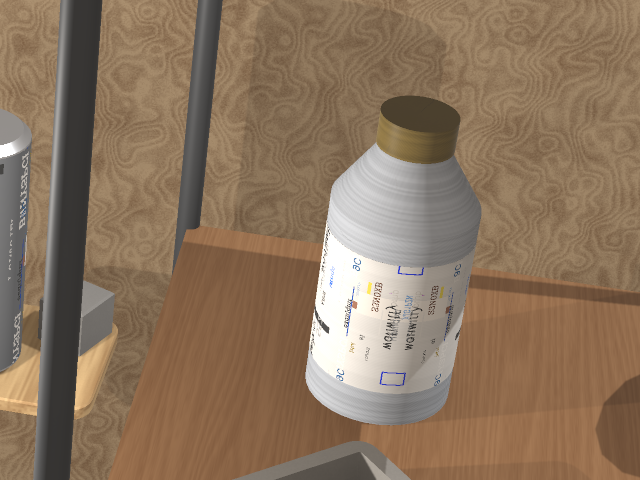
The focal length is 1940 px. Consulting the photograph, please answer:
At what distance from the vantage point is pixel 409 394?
0.75 meters

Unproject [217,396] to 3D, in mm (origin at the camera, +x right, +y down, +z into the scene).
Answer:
(-40, 61, 757)

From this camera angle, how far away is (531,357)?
809mm

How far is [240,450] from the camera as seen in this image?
2.391ft

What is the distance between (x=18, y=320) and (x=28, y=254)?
465 millimetres

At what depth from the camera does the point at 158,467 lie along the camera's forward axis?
0.71 meters

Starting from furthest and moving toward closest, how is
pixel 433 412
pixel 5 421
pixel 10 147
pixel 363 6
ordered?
pixel 5 421 > pixel 363 6 > pixel 10 147 > pixel 433 412

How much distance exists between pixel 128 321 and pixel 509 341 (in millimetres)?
706

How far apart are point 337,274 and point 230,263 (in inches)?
4.75

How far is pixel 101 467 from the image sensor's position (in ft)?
5.10

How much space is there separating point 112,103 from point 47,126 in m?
0.05

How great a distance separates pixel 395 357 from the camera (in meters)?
0.74

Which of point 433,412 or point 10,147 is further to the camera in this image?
point 10,147

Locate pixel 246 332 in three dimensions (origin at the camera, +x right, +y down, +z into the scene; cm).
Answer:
(-3.0, 3.8, 79.9)

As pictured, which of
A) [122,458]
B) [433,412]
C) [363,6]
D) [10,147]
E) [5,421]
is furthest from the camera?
[5,421]

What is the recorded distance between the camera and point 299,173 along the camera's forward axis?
1.43 m

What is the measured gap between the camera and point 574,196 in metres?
1.46

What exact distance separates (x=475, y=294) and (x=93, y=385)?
0.24 metres

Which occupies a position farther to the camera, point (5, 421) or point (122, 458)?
point (5, 421)

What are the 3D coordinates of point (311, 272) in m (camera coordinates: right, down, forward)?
(-0.004, 0.014, 0.847)

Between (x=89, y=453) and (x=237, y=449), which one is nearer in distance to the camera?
(x=237, y=449)

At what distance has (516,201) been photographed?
1459 millimetres

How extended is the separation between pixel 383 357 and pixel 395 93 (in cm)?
68.4
